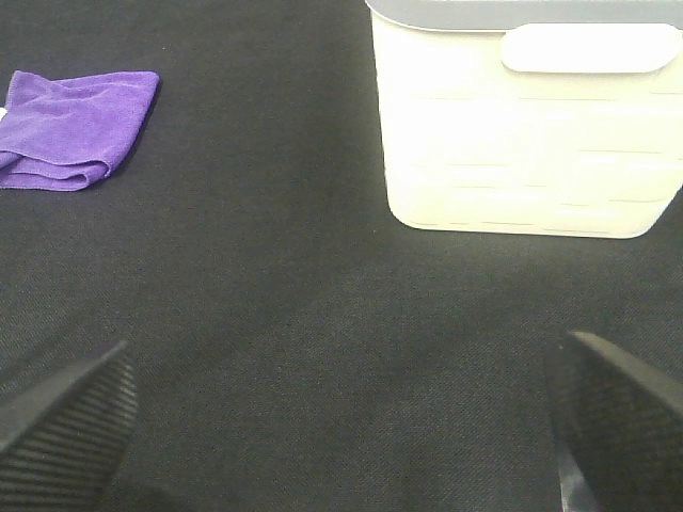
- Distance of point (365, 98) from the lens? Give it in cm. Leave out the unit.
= 56.2
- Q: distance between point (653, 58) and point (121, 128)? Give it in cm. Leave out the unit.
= 44.7
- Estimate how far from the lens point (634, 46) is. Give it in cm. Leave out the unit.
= 28.7
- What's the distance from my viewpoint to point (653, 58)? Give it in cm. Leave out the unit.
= 29.0
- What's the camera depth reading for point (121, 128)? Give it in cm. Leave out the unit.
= 52.2
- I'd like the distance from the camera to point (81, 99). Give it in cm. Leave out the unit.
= 54.3
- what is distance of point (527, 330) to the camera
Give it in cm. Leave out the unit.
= 38.5
